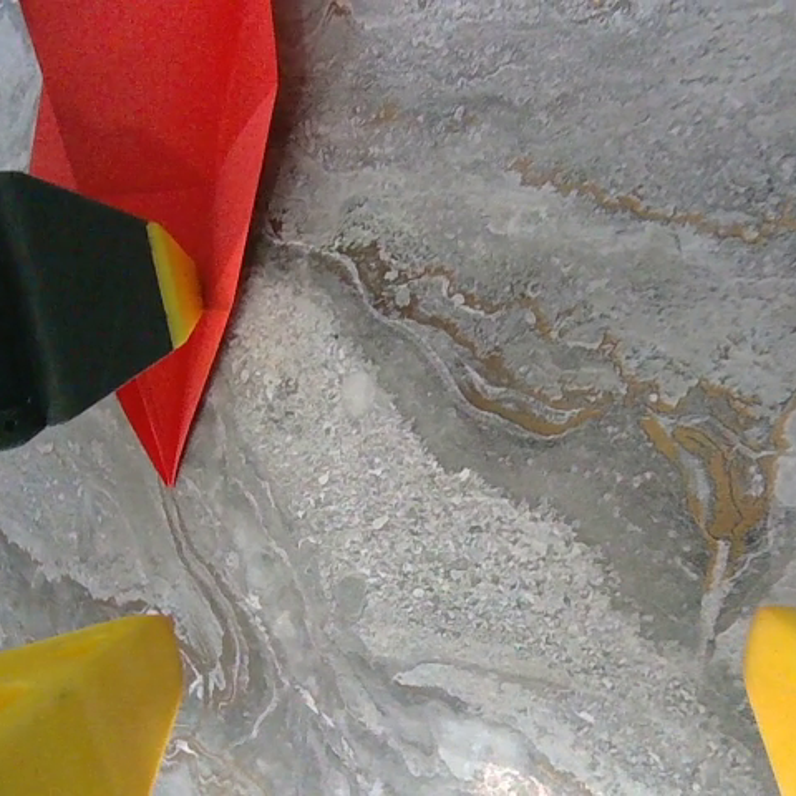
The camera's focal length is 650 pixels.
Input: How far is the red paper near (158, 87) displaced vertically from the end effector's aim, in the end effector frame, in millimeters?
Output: up: 75 mm
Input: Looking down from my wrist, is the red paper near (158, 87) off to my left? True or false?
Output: true
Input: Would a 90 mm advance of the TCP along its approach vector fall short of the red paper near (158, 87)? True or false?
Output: true
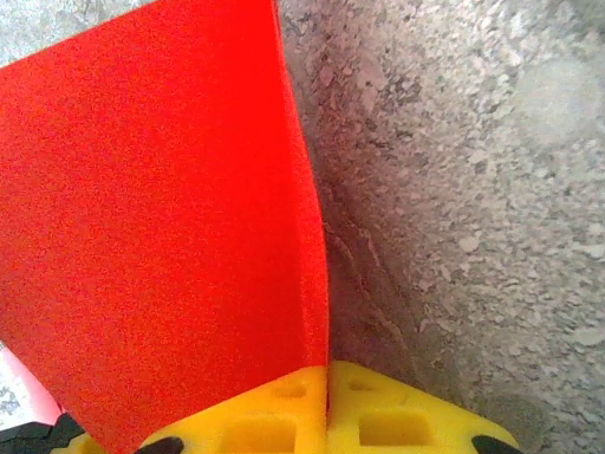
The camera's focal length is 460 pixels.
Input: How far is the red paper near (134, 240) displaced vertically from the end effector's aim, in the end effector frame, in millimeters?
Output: up: 28 mm
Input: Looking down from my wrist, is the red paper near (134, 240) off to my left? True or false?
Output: true
